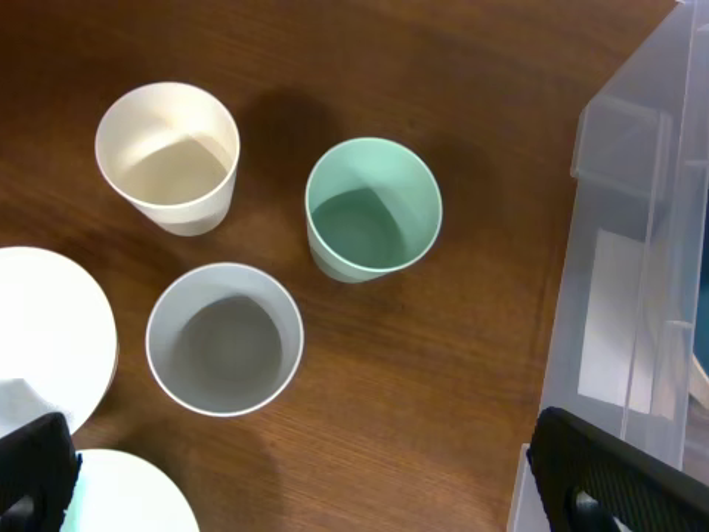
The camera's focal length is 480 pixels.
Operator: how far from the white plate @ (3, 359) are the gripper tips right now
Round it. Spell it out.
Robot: Twenty-nine centimetres.
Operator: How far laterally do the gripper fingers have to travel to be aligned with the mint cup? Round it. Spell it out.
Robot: Four centimetres to the right.
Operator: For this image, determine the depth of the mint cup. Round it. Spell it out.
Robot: Thirty-three centimetres.
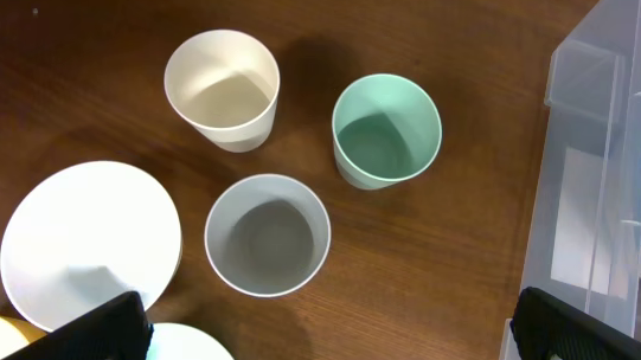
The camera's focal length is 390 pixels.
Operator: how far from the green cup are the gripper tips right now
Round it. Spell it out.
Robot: Twenty-five centimetres.
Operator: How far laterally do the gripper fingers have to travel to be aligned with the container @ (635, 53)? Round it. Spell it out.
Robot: Nineteen centimetres to the right.
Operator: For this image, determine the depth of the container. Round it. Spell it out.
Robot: Twenty-four centimetres.
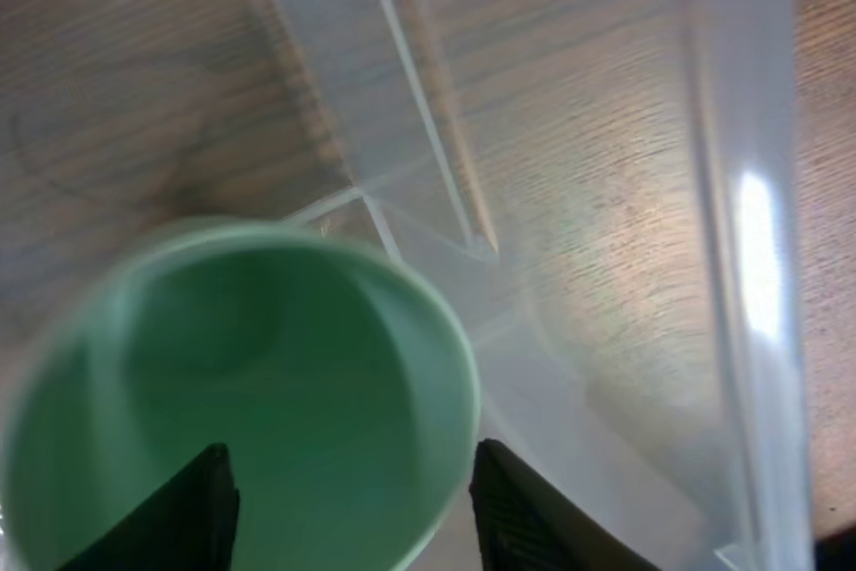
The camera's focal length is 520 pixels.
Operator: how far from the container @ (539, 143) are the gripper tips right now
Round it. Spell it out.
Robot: Thirteen centimetres.
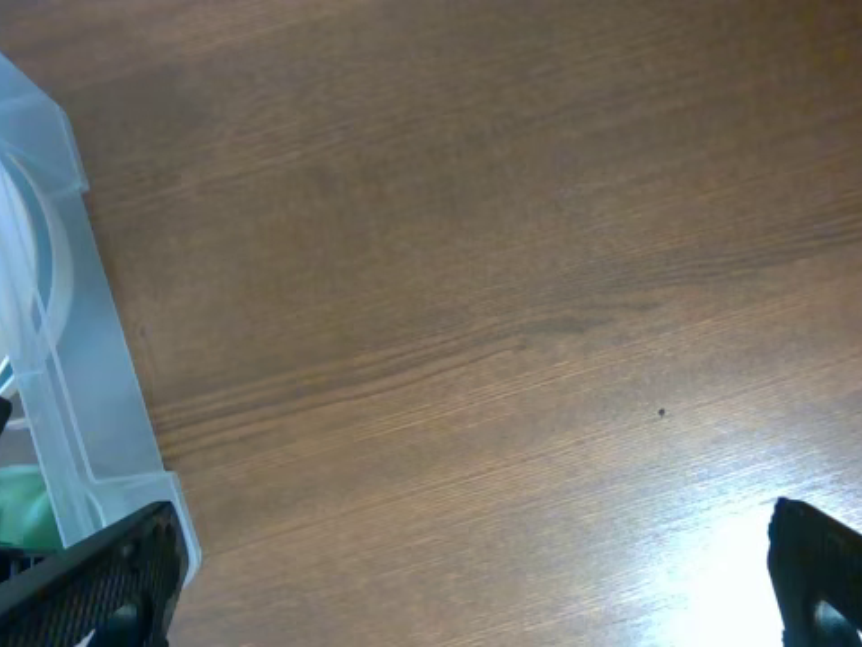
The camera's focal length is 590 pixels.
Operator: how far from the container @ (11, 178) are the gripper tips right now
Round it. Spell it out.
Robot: Thirty-six centimetres.
